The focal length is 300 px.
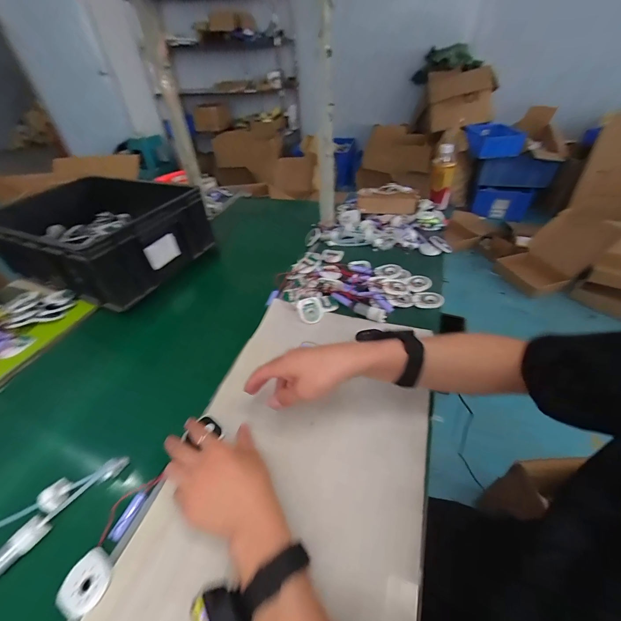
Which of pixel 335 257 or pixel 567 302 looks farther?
pixel 567 302

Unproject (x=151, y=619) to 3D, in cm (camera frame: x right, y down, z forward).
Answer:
(-16.8, 32.8, 32.2)

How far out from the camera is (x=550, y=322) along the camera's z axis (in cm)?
184.7

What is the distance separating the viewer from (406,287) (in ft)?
2.23

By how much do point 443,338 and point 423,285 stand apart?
0.31 m

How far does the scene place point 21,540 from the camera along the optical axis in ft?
1.19

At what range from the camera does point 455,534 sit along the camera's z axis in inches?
17.66

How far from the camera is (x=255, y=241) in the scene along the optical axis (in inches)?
54.42

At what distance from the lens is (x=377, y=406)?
48.3cm

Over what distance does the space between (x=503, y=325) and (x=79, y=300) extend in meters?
2.15

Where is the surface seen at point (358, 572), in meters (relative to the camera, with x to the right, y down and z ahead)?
(0.053, 0.289, 0.334)

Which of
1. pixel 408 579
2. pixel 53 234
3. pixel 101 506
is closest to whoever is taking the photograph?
pixel 408 579

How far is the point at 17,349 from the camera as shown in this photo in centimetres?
62.7

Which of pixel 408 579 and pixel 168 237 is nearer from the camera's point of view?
pixel 408 579

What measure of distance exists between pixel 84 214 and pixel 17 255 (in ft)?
1.02

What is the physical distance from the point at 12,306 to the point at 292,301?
0.66m

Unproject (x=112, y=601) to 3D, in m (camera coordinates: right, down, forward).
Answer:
(-0.214, 0.314, 0.327)

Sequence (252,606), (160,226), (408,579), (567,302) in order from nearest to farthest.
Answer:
(252,606)
(408,579)
(160,226)
(567,302)

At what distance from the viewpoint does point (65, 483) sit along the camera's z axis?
16.49 inches

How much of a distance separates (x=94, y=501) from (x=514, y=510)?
1.03 m

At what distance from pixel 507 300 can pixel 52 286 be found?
88.51 inches

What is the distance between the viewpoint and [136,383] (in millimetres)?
884

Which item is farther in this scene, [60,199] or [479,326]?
[479,326]
